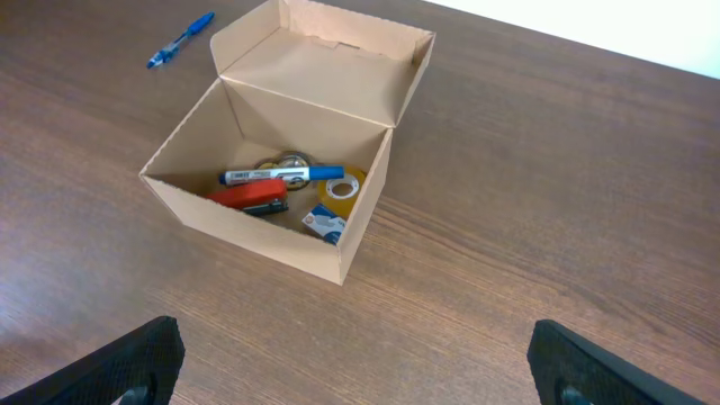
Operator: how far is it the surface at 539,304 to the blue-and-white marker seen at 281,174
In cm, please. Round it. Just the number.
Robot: 30
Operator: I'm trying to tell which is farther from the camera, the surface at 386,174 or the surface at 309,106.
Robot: surface at 386,174
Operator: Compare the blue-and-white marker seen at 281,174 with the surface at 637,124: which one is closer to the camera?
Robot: blue-and-white marker seen at 281,174
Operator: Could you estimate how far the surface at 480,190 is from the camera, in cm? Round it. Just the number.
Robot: 43
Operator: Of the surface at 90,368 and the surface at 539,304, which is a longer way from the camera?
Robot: surface at 539,304
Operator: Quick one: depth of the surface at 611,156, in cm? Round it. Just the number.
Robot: 46
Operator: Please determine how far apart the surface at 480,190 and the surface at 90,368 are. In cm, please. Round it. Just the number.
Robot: 42
